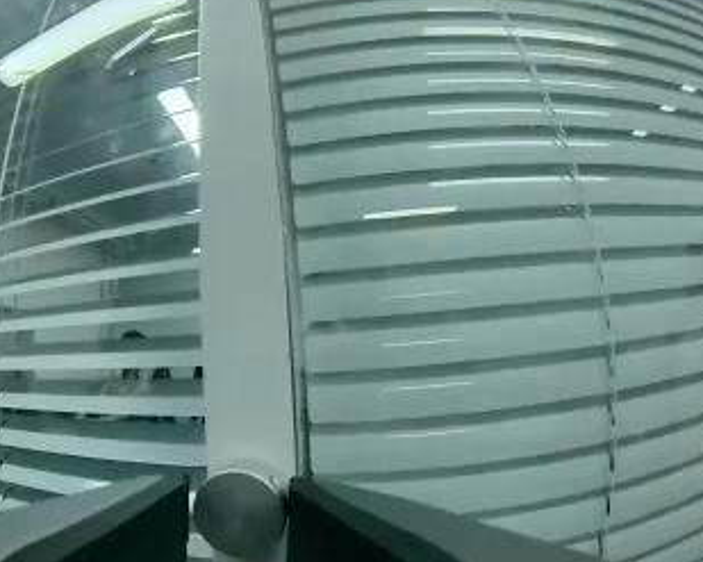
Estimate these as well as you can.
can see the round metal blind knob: Yes.
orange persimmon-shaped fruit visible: No.
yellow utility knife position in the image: No yellow utility knife visible.
